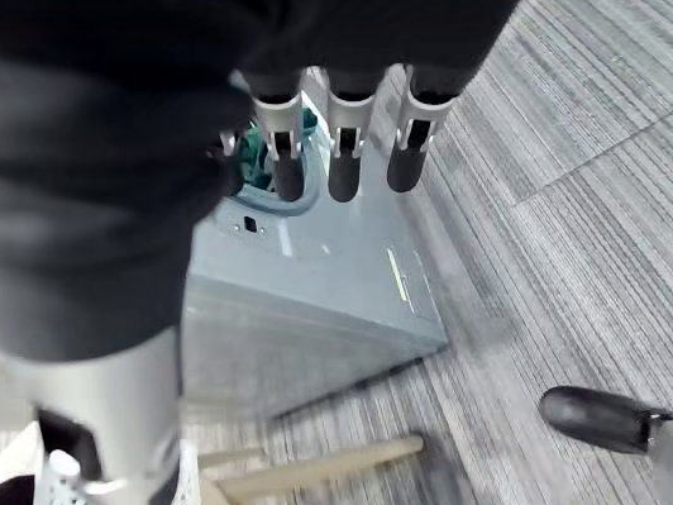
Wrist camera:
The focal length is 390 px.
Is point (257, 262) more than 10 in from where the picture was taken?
yes
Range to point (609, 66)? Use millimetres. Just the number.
640
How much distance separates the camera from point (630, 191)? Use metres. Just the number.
0.56
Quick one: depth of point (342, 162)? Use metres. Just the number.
0.18
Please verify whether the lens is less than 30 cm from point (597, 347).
no
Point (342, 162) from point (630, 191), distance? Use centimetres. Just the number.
57
